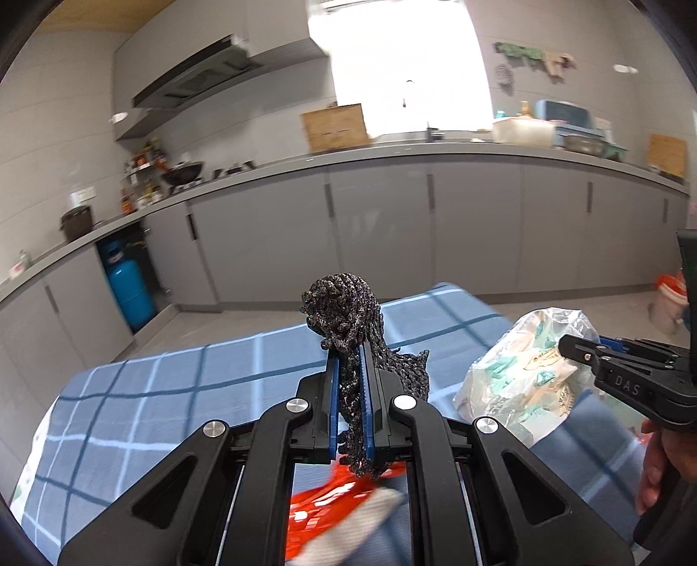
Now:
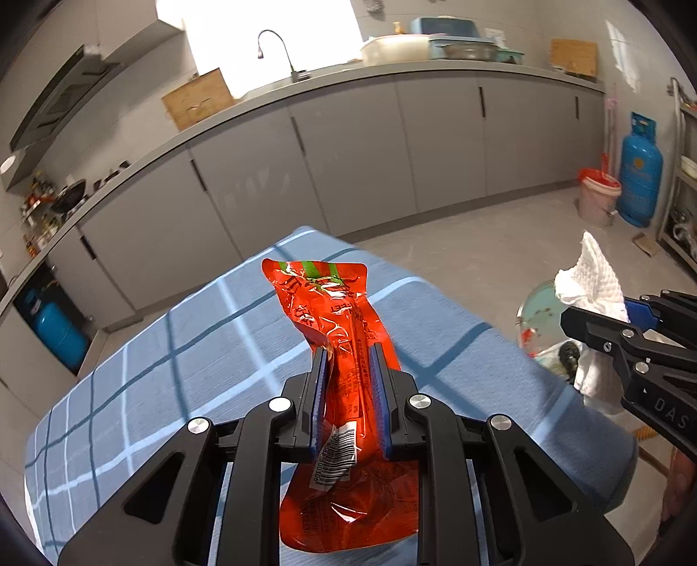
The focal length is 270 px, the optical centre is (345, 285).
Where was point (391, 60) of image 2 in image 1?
[520, 142]
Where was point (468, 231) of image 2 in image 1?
hidden
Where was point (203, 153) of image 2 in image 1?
[338, 182]
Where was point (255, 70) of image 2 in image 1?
[393, 116]
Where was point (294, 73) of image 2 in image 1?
[429, 129]
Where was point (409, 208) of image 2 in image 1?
[507, 286]
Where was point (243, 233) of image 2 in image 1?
[354, 268]
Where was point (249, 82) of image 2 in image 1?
[383, 126]
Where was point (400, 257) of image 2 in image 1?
hidden
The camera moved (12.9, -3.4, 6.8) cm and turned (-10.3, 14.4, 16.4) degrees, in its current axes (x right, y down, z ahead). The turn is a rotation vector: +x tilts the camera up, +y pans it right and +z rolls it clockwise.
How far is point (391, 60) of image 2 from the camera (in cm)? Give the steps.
Match in image 1: (520, 142)
Lens distortion: too large to triangulate
Depth ≈ 77.6 cm
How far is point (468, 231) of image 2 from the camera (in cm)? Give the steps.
Match in image 1: hidden, so can't triangulate
Depth ≈ 114.4 cm
